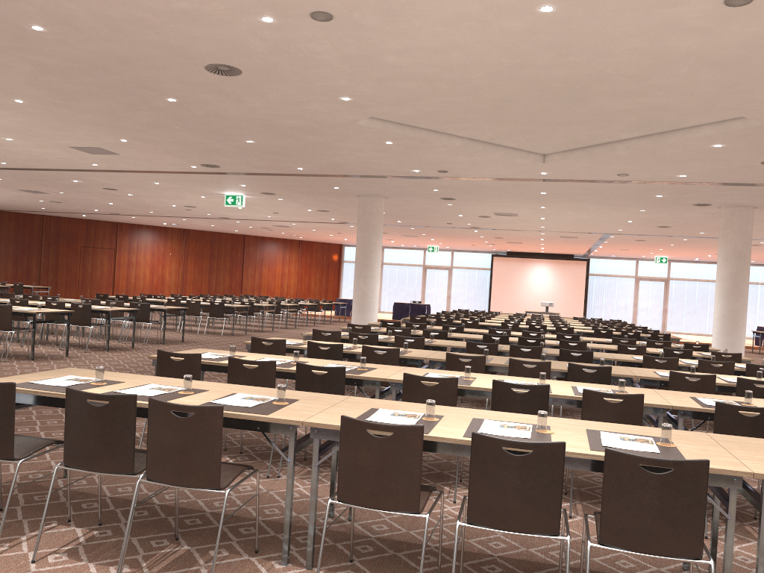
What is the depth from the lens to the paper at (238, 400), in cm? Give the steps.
Edges: (210, 401), (274, 398)
Physical span parallel to the image plane ≈ 40.6 cm
Apparent span = √((274 - 210)² + (401 - 398)²) = 64 px
Focal length ≈ 660 px
Distance = focal length · physical span / apparent span = 660 · 40.6 / 64 = 418.7 cm
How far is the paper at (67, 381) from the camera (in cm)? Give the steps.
Edges: (30, 381), (96, 381)
Physical span parallel to the image plane ≈ 44.6 cm
Apparent span = 96 - 30 = 66 px
Distance = focal length · physical span / apparent span = 660 · 44.6 / 66 = 446.0 cm
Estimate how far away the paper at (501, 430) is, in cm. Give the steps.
Edges: (480, 426), (531, 432)
Physical span parallel to the image plane ≈ 29.4 cm
Apparent span = √((531 - 480)² + (432 - 426)²) = 51 px
Distance = focal length · physical span / apparent span = 660 · 29.4 / 51 = 380.5 cm
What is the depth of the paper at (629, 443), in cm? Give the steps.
Edges: (600, 438), (656, 445)
Physical span parallel to the image plane ≈ 31.0 cm
Apparent span = √((656 - 600)² + (445 - 438)²) = 56 px
Distance = focal length · physical span / apparent span = 660 · 31.0 / 56 = 365.4 cm
